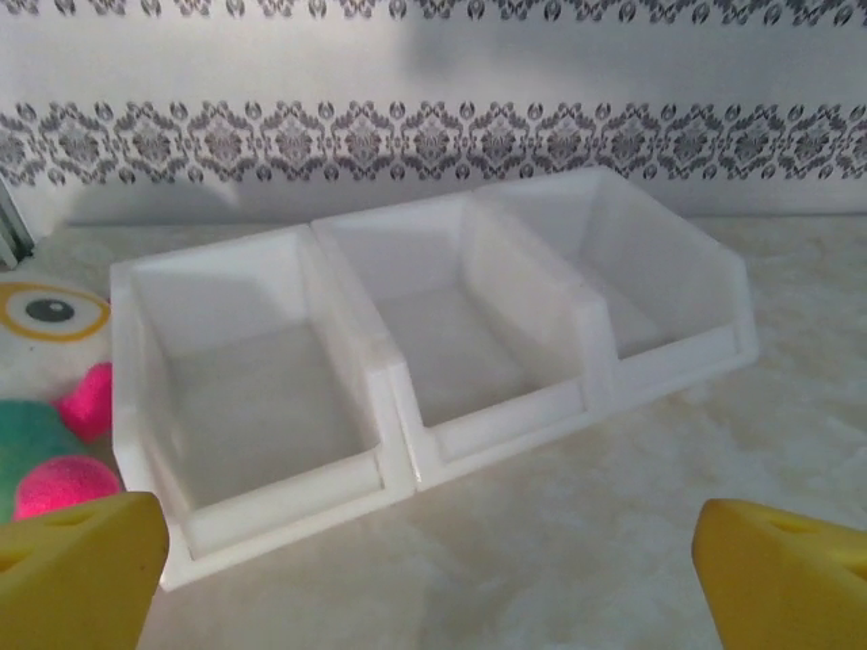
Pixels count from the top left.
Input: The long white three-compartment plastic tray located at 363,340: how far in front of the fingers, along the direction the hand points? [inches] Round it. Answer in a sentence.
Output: Moving straight along its axis, the tool tip reaches the level of the long white three-compartment plastic tray located at 363,340 after 7 in.
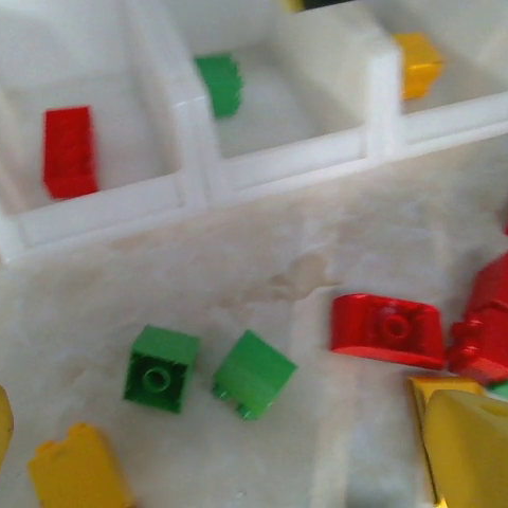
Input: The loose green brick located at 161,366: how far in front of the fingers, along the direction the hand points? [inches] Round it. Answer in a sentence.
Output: Moving straight along its axis, the tool tip reaches the level of the loose green brick located at 161,366 after 4 in.
